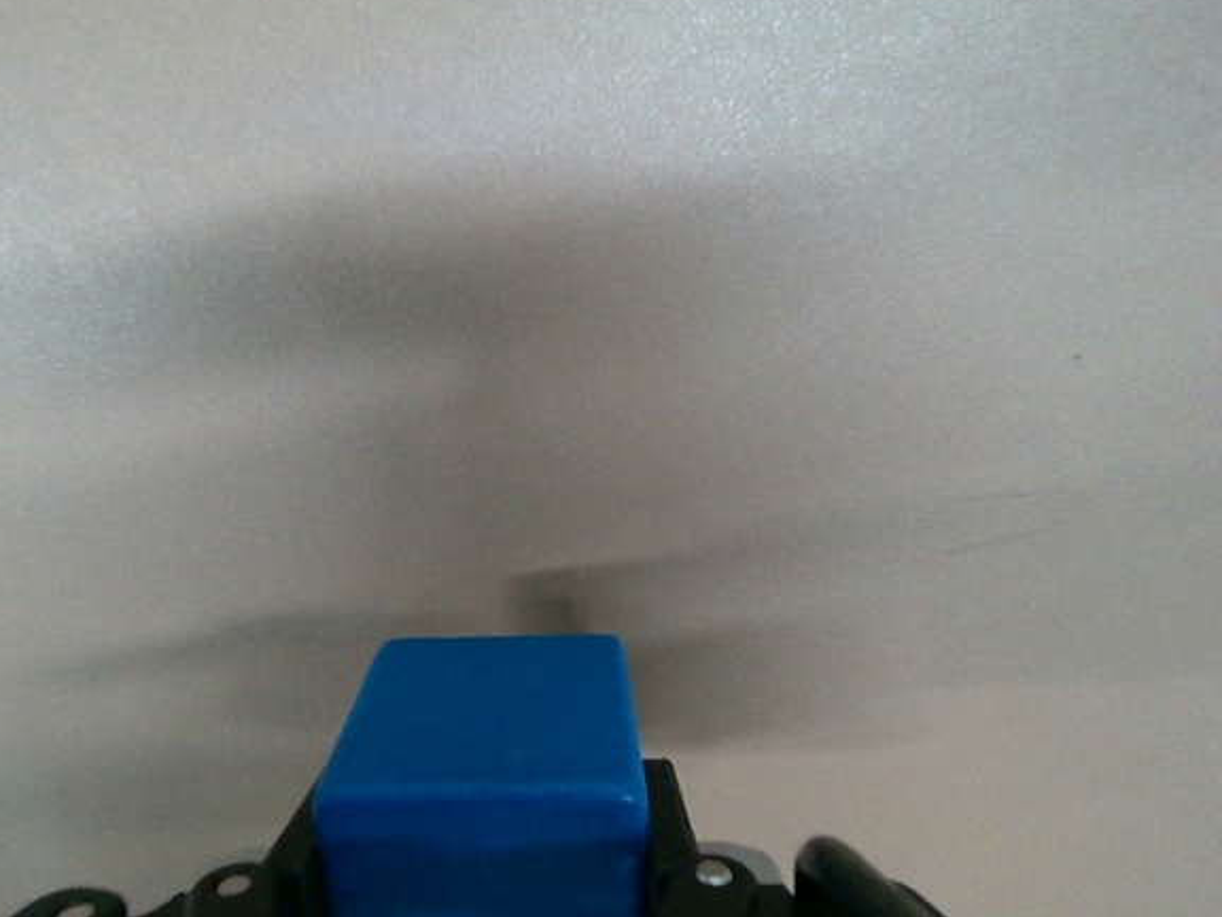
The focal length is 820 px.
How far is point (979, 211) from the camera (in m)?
0.15
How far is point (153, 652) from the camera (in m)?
0.20
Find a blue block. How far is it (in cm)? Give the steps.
Location: (480, 803)
Endpoints: (315, 820), (646, 820)
Apparent size = 646 - 315 = 331 px
Actual size ≈ 4.8 cm
Depth = focal length × actual size / apparent size = 820 × 4.8 / 331 = 11.9 cm
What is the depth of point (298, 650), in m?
0.20
